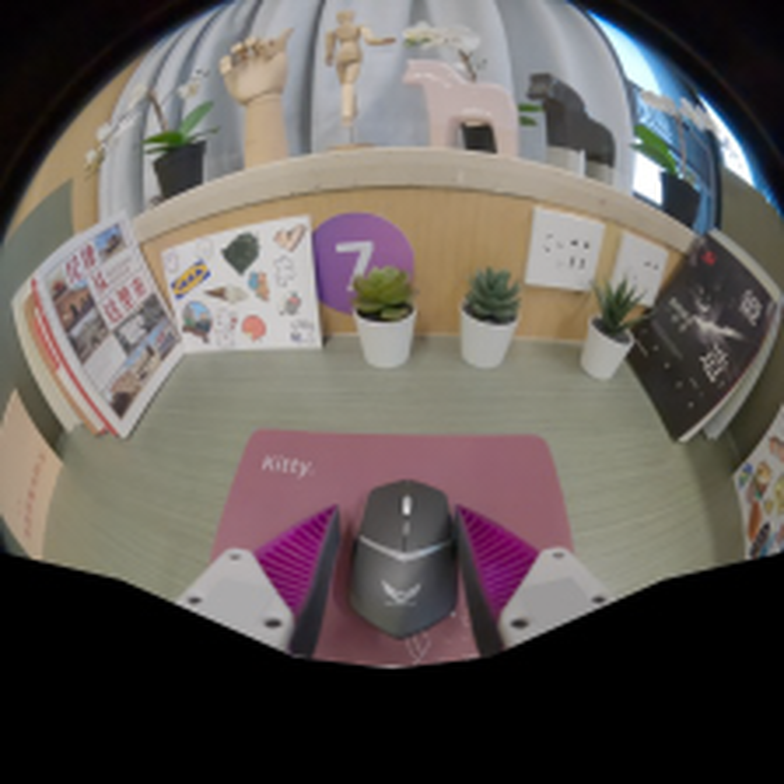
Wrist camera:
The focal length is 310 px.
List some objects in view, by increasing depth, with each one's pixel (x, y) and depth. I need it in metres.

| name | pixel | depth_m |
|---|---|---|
| pink mouse pad | [285, 477] | 0.226 |
| small potted succulent | [607, 341] | 0.262 |
| small potted succulent | [491, 302] | 0.269 |
| small potted succulent | [383, 299] | 0.276 |
| purple round sign | [348, 246] | 0.286 |
| white magazine | [250, 285] | 0.305 |

